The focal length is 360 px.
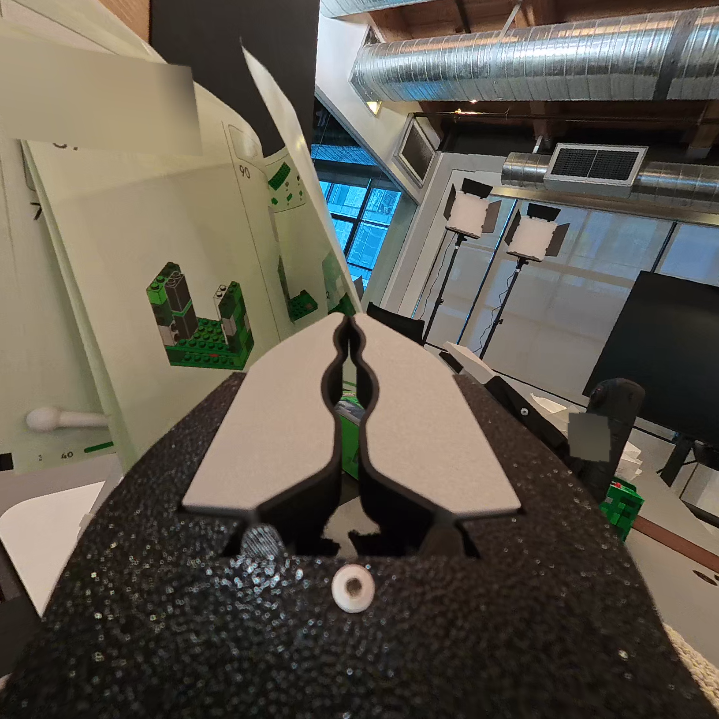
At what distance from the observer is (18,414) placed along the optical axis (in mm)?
134

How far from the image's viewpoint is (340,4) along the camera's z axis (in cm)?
229.5

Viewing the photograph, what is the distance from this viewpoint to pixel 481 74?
2.381 metres

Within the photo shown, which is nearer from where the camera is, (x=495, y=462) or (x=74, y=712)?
(x=74, y=712)

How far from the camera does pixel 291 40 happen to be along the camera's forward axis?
330 millimetres

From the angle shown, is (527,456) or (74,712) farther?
(527,456)

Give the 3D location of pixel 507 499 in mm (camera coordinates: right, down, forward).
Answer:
(27, 26, 68)

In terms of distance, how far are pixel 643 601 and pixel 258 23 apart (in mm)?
379

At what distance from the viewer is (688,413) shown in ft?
7.877

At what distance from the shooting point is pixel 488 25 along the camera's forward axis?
2807mm

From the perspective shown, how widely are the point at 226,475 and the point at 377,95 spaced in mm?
3768

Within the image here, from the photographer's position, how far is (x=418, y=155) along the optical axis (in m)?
3.993

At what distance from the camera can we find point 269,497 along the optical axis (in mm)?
66

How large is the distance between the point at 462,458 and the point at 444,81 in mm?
3309

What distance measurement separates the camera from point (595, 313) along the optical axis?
3844mm

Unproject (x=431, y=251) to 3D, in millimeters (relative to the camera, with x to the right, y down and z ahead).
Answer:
(949, -1438, 4650)

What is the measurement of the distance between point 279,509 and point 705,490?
418.6 cm

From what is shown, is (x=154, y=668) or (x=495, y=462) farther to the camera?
(x=495, y=462)

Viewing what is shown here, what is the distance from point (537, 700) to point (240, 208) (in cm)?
21.8

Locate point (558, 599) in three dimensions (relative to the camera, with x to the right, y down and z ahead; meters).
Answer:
(0.029, 0.034, 0.054)
